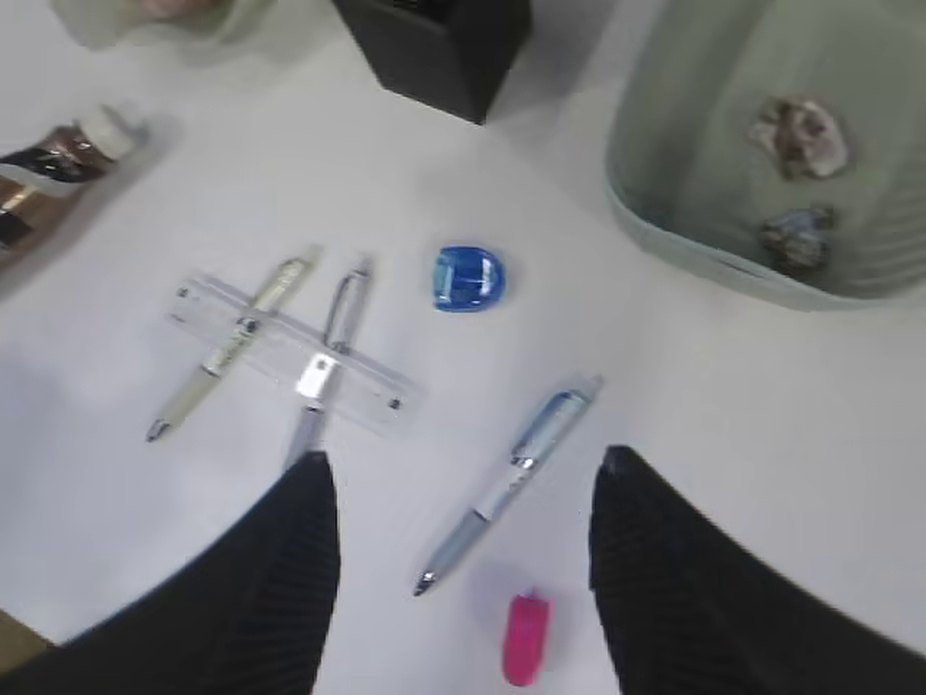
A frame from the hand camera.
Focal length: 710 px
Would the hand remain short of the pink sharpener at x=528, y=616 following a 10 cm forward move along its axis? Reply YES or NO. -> YES
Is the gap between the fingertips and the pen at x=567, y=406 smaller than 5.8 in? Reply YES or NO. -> NO
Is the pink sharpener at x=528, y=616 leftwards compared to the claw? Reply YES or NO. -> NO
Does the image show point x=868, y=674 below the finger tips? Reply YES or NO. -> YES
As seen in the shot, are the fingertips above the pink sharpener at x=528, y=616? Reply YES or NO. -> YES
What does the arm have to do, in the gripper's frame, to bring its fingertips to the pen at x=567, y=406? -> right 6.3 cm / down 12.9 cm / forward 23.0 cm
